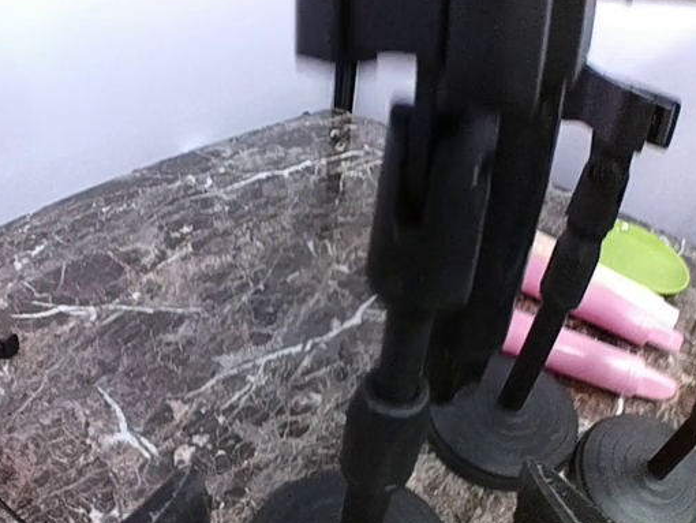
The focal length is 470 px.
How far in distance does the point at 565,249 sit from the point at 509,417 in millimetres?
122

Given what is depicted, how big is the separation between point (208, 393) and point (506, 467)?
0.194m

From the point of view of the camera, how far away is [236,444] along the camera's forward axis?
265 millimetres

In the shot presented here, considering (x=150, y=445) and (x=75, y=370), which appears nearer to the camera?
(x=150, y=445)

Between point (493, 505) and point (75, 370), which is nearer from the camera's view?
point (493, 505)

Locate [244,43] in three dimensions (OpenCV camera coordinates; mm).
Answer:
(-158, -331, 649)

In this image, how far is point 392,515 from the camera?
0.702 ft

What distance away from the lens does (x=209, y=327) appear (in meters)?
0.344

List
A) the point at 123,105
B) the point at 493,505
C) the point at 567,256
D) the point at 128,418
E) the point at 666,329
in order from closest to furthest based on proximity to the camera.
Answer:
the point at 567,256 < the point at 493,505 < the point at 128,418 < the point at 666,329 < the point at 123,105

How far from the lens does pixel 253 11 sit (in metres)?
0.634

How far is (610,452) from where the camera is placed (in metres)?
0.252

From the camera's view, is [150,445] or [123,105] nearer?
[150,445]

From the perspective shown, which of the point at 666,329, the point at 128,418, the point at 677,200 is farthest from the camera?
the point at 677,200

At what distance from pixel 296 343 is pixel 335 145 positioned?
40.7 cm

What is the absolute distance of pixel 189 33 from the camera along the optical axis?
564 mm

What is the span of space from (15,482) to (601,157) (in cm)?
36.0

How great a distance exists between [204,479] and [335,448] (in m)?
0.081

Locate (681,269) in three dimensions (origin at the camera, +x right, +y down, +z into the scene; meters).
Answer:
(0.384, 0.012, 0.445)

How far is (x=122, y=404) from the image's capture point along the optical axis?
0.274 metres

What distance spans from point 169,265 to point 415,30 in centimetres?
38.3

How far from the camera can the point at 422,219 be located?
85 millimetres

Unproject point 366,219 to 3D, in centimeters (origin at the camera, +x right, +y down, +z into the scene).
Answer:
(2.0, -4.5, 50.2)

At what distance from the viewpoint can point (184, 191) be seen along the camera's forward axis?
1.698 ft
